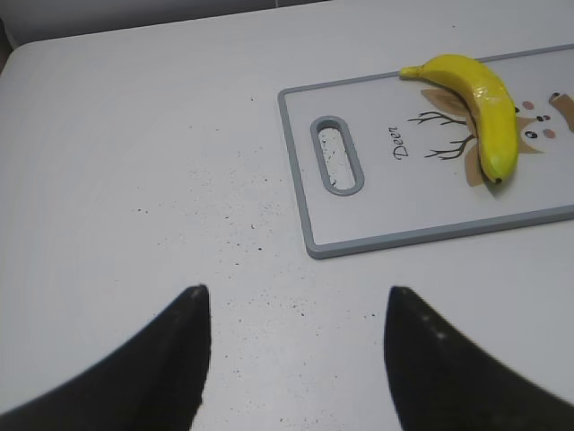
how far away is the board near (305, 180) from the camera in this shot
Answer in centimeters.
41.8
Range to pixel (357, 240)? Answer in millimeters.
371
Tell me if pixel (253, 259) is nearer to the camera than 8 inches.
no
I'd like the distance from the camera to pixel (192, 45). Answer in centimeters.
58.1
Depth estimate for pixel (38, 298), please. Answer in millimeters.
370
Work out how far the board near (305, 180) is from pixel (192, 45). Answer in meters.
0.285
